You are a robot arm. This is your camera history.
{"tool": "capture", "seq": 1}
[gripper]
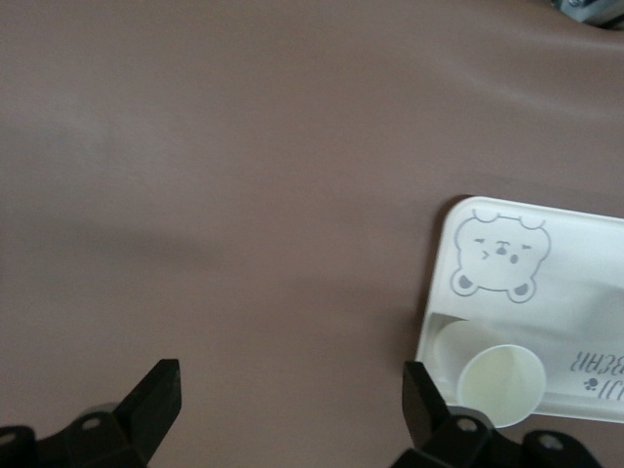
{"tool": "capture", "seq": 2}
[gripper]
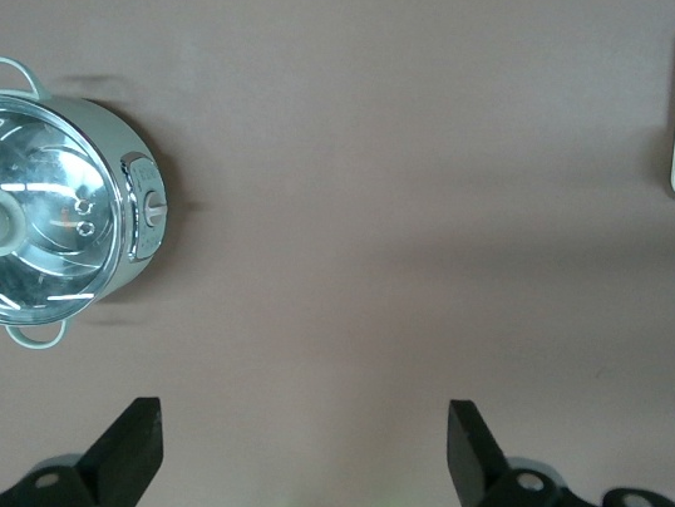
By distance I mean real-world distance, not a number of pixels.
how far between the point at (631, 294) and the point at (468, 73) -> 36.4 cm
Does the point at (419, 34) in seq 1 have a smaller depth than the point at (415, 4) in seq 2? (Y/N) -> Y
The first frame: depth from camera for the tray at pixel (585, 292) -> 39.8 cm
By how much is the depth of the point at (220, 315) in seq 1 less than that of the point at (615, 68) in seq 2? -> 19.8 cm
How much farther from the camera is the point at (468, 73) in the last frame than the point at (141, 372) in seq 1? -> 19.9 cm
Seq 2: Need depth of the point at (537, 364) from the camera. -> 67.2 cm
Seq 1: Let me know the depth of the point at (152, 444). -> 12.6 cm
